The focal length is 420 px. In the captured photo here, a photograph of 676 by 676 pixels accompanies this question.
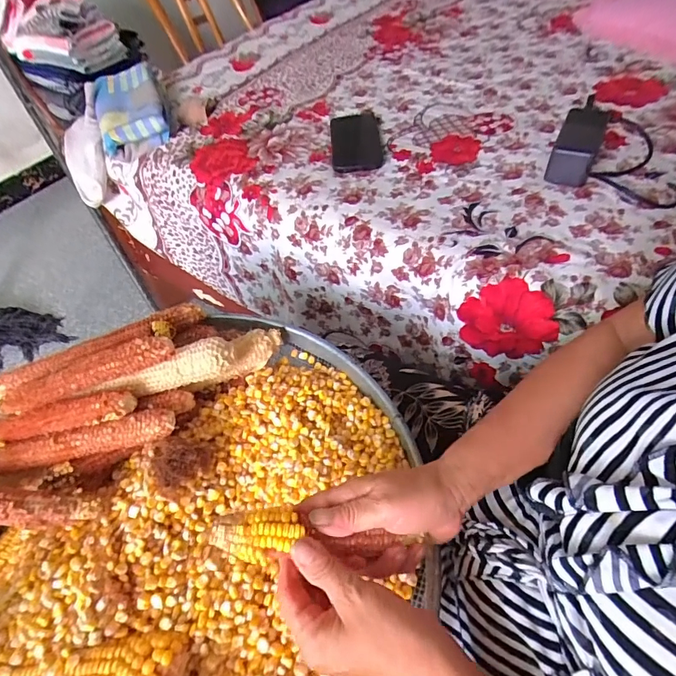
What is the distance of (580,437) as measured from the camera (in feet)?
0.854

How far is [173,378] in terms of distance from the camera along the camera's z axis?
440mm

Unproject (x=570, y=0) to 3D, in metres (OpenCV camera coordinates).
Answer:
(0.529, -0.769, 0.947)

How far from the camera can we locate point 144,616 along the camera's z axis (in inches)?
14.07

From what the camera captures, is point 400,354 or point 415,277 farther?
point 400,354

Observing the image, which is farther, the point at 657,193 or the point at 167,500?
the point at 657,193

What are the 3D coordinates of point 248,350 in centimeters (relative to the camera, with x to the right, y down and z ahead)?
(-10.4, 1.5, 48.2)

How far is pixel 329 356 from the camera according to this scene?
0.497 m

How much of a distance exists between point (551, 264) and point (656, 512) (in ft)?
1.067

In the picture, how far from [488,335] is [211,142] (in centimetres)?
54.1

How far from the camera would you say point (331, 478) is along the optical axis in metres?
0.402

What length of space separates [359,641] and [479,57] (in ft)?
3.170

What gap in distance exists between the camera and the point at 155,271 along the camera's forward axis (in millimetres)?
968

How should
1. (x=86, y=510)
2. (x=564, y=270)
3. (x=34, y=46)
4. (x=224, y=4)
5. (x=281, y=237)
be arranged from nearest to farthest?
(x=86, y=510) → (x=564, y=270) → (x=281, y=237) → (x=34, y=46) → (x=224, y=4)

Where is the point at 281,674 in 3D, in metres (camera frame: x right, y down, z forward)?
(-0.045, 0.265, 0.326)

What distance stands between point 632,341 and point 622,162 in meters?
0.395

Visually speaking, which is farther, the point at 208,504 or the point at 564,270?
the point at 564,270

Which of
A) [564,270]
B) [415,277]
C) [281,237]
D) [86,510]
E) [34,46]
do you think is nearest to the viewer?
[86,510]

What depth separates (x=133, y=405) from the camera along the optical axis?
0.423m

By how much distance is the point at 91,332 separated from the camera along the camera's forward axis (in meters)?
1.125

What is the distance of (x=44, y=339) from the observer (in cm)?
111.4

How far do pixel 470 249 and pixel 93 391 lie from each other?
17.48 inches

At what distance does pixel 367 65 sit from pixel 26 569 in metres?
0.916
